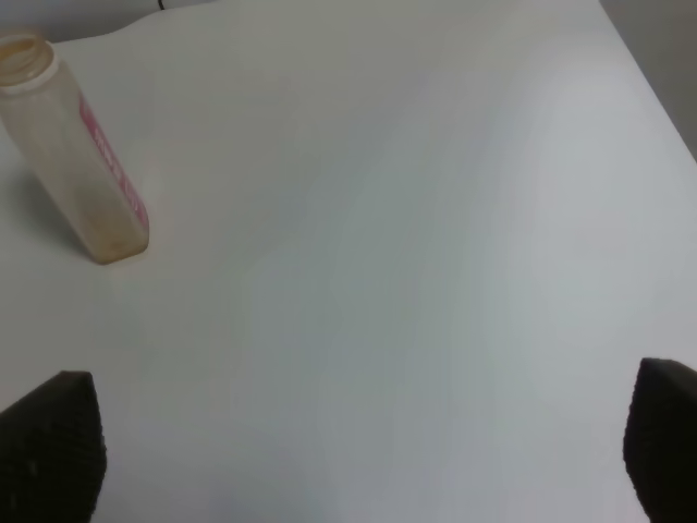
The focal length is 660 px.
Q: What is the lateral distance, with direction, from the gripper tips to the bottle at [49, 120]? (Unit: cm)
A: Left: 14.8 cm
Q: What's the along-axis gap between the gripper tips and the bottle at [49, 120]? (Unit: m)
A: Approx. 0.247 m
